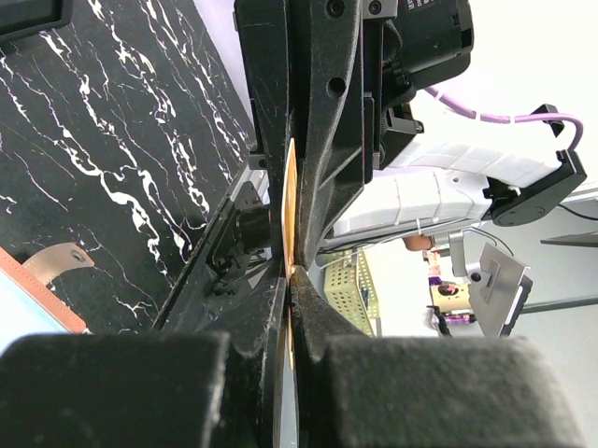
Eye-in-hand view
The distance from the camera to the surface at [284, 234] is 13.3 centimeters.
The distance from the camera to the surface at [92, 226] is 30.6 centimeters.
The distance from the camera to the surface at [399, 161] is 34.2 centimeters.
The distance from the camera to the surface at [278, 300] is 10.4 centimeters.
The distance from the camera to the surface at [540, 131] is 37.6 centimeters.
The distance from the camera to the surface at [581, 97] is 66.6 centimeters.
